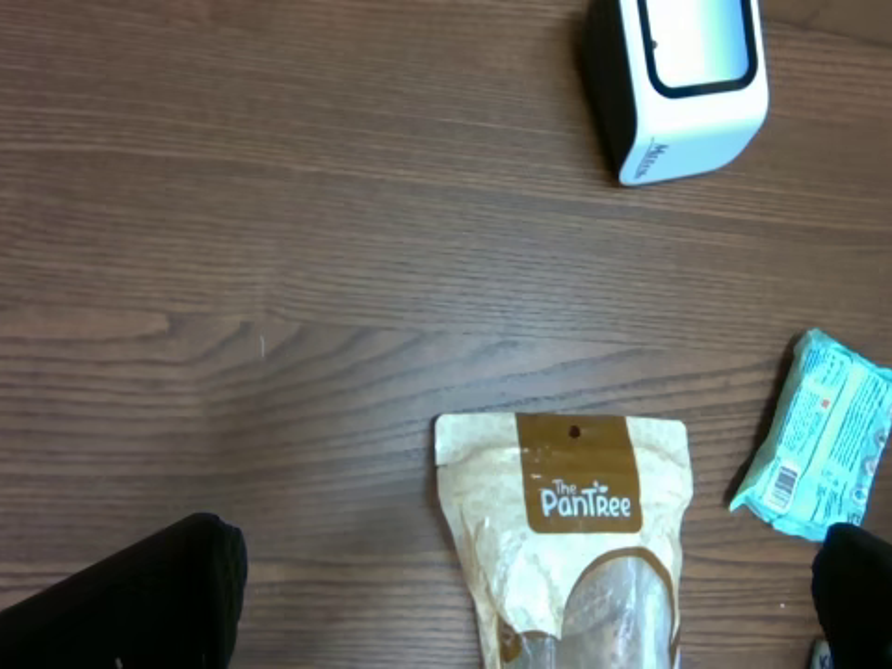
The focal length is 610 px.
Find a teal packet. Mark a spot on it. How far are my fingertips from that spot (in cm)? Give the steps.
Where the fingertips would meet: at (518, 549), depth ≈ 9.5 cm
Teal packet: at (805, 489), depth ≈ 35.8 cm
Forward = object depth − fingertip depth = 35.8 − 9.5 = 26.3 cm
Right of the fingertips ≈ 16.9 cm
Down from the fingertips ≈ 5.8 cm
Straight-line distance = √(forward² + right² + down²) = √(26.3² + 16.9² + 5.8²) = 31.8 cm
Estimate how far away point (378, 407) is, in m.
0.33
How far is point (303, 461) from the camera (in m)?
0.32
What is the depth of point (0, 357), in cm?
29.3
